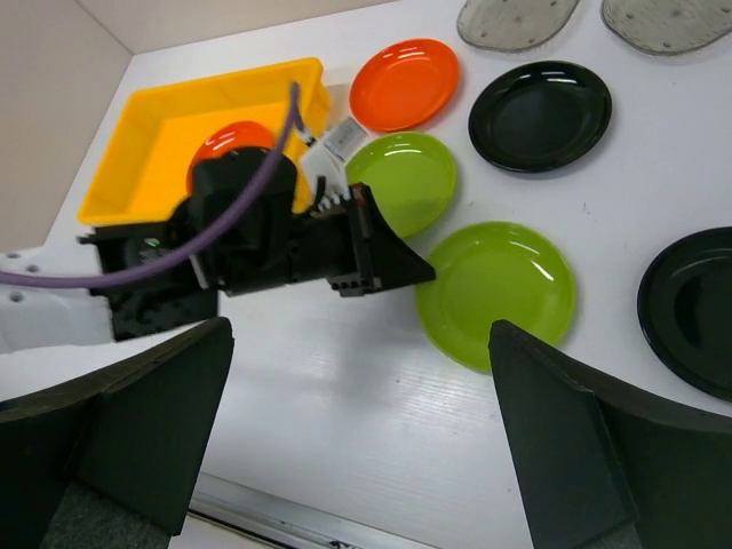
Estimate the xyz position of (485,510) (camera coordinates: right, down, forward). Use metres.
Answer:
(0.095, 0.208, 0.387)

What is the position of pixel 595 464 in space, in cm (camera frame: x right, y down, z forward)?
(3.8, 3.3, 7.7)

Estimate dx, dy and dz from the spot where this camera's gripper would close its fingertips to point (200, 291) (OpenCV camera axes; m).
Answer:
(-0.118, -0.005, 0.168)

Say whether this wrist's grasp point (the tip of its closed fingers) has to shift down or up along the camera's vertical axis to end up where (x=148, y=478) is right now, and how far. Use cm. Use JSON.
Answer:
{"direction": "down", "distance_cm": 2.6}

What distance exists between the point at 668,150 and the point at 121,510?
1.716 feet

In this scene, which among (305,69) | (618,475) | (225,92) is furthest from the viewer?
(225,92)

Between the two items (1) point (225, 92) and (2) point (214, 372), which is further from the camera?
(1) point (225, 92)

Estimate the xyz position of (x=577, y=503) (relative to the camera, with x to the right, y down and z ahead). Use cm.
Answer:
(3.8, 4.4, 8.4)

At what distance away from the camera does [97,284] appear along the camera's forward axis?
271 millimetres

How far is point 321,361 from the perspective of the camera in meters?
0.498

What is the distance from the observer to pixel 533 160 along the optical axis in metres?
0.483

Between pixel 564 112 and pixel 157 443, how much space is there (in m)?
0.519

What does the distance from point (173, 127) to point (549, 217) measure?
63.3 centimetres

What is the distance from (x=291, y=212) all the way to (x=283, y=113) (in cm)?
41.2

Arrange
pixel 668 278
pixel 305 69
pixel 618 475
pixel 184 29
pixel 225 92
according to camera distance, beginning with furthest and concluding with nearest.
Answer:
pixel 184 29
pixel 225 92
pixel 305 69
pixel 668 278
pixel 618 475

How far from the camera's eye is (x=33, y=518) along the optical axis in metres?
0.067

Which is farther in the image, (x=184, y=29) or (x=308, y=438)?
(x=184, y=29)

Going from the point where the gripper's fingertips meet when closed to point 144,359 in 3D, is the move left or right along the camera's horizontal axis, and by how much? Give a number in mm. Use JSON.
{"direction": "left", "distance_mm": 47}

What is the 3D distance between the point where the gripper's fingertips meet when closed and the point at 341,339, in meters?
0.357

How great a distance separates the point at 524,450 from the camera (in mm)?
114

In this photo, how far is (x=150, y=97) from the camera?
2.408ft

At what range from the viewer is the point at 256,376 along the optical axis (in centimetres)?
52.2

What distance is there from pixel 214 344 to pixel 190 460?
0.106ft

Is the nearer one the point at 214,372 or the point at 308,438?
the point at 214,372

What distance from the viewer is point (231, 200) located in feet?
0.944

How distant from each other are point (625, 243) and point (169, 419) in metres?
0.437

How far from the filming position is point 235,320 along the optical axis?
1.850 ft
